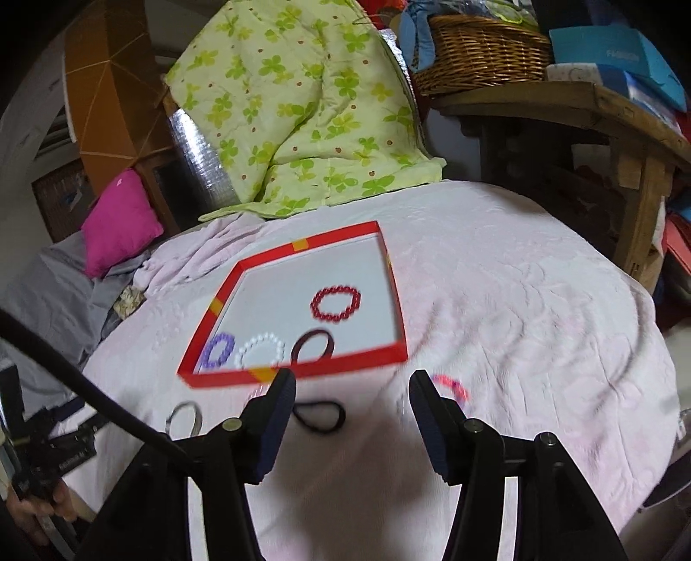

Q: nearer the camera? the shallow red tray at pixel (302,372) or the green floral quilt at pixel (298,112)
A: Looks like the shallow red tray.
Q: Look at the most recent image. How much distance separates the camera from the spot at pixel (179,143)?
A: It's 836 mm away.
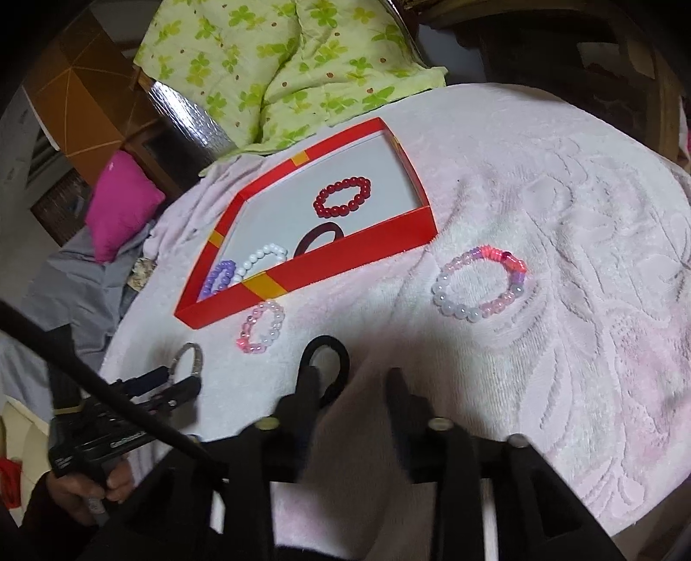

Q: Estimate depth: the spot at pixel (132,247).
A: 671 mm or so.
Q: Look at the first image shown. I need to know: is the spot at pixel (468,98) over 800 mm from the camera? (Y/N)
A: N
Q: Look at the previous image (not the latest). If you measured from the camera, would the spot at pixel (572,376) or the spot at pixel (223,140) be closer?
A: Going with the spot at pixel (572,376).
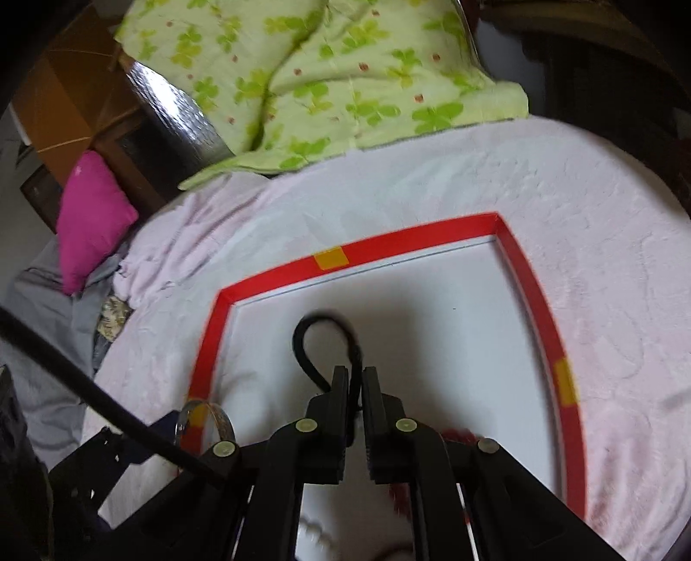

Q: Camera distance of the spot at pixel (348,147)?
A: Close to 397 mm.
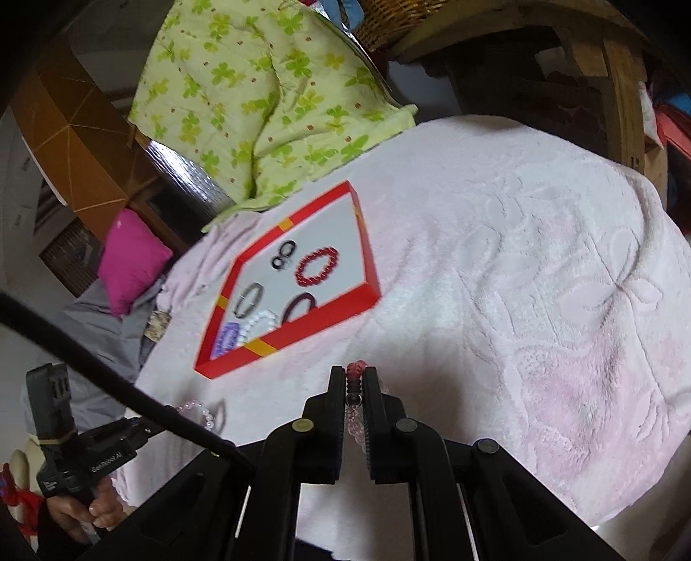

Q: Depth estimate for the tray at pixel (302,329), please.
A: 251 mm, roughly.
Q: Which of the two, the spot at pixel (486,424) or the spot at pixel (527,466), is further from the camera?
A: That would be the spot at pixel (486,424).
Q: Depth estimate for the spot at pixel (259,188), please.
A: It's about 885 mm away.
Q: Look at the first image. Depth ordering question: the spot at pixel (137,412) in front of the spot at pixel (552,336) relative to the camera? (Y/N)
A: N
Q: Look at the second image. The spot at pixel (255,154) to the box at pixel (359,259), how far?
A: About 659 mm.
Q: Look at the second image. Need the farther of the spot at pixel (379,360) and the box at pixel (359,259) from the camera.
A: Farther: the box at pixel (359,259)
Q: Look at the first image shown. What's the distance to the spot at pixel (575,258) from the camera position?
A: Around 272 mm.
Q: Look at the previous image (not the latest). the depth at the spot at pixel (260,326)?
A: Estimated at 228 mm.
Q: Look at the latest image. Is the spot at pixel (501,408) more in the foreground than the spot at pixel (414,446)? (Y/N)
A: N
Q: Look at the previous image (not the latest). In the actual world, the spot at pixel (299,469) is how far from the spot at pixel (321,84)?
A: About 671 mm.
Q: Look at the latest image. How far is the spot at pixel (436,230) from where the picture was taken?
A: The depth is 263 mm.
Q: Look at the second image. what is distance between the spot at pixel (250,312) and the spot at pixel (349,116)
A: Around 564 mm, point to point.
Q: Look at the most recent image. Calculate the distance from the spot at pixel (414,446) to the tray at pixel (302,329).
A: They're about 195 mm apart.
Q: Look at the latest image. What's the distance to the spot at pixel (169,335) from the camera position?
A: 604 mm, roughly.
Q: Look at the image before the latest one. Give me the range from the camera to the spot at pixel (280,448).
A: Roughly 68 mm.
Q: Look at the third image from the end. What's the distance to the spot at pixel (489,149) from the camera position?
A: It's 216 mm away.
